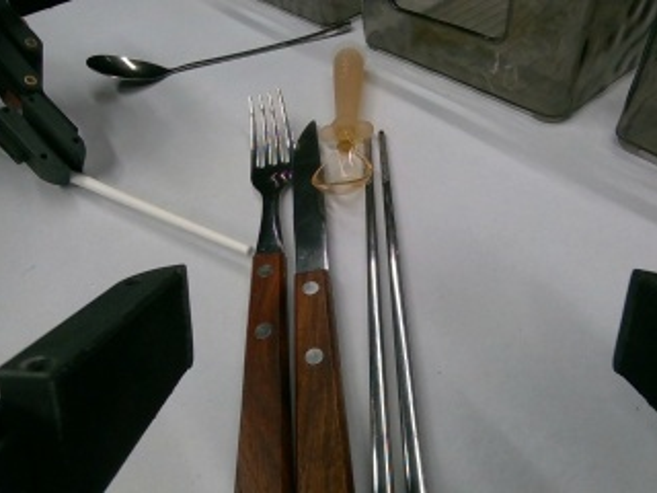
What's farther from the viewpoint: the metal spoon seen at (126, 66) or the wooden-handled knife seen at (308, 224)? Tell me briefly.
It would be the metal spoon.
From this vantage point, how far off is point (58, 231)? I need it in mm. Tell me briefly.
Approximately 228 mm.
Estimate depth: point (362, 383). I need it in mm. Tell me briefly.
It's about 144 mm away.
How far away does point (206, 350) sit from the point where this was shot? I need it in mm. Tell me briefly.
Somewhere near 164 mm.
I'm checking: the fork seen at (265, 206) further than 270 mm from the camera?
no
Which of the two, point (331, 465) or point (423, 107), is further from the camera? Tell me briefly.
I'd go with point (423, 107).
